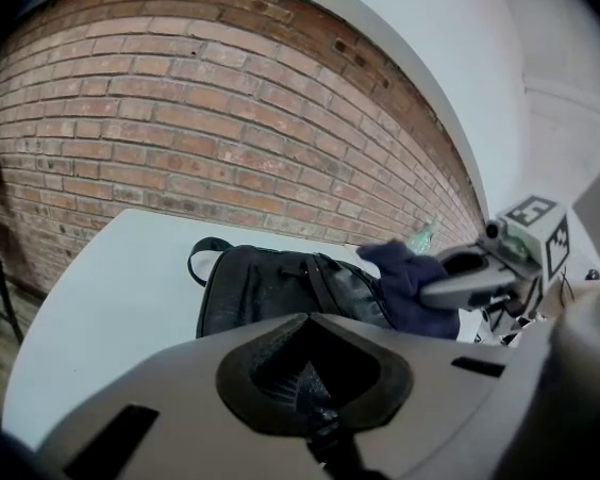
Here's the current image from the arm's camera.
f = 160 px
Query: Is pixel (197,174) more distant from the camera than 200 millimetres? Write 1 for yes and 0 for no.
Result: 1
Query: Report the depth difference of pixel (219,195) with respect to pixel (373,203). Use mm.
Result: -193
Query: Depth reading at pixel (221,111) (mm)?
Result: 313
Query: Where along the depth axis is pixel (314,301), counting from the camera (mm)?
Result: 195
